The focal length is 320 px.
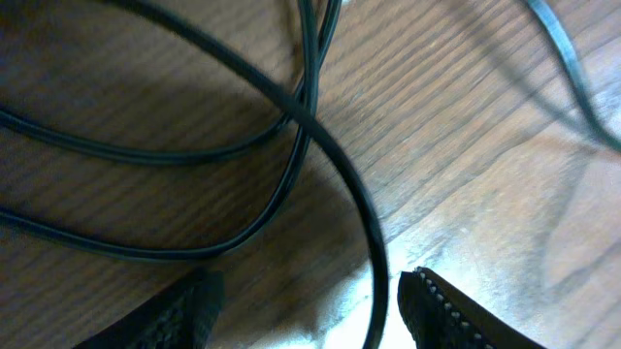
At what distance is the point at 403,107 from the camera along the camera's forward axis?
11.3cm

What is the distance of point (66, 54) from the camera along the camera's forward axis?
0.09 m

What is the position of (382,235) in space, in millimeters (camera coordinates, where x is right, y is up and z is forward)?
(25, -22, 113)

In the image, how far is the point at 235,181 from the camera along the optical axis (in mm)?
102

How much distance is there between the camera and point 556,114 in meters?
0.13

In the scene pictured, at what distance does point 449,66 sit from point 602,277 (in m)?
0.11

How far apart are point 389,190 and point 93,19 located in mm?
107

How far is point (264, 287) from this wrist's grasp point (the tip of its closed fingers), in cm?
1.8

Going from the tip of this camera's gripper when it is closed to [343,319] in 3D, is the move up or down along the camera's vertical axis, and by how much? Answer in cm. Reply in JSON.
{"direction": "down", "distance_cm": 1.7}

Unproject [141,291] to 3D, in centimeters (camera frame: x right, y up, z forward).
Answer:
(-5.3, -3.6, 9.7)

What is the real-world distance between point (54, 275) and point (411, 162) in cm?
11.9

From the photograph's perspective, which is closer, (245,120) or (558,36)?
(245,120)

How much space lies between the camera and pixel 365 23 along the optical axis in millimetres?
109

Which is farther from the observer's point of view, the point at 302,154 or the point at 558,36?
the point at 558,36

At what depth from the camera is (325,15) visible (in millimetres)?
105

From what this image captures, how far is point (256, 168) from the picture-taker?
0.10 metres

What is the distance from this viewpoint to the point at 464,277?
12.1cm

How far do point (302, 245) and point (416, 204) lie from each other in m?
0.04

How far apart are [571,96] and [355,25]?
96mm

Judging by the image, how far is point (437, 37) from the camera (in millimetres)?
115

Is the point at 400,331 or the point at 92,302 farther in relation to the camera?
the point at 400,331

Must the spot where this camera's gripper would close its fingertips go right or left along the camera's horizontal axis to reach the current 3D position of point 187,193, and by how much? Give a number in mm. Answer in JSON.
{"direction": "left", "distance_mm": 38}

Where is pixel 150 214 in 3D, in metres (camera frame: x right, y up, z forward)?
(-0.050, -0.012, 0.097)

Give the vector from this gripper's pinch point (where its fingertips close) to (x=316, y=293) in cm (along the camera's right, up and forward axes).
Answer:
(0.2, -0.7, 1.3)

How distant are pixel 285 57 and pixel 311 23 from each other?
14mm
